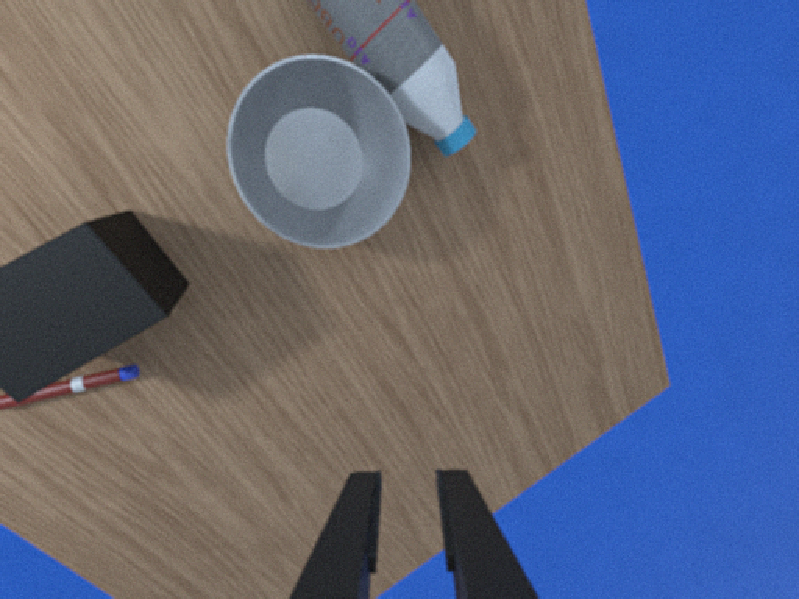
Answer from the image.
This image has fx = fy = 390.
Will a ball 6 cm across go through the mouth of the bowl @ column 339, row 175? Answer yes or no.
Yes.

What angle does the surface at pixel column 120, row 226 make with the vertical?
0°.

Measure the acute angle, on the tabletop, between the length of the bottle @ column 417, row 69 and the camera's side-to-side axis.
48°.

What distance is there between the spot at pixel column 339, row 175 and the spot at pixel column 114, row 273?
16 cm.

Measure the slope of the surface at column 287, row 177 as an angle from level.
0°.

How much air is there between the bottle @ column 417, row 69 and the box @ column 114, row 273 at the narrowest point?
18 cm.

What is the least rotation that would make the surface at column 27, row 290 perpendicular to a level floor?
90°.

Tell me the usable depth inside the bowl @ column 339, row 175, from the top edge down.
5 cm.

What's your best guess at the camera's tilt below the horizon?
65°.

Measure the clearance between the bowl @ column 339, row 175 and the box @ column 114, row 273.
7 cm.

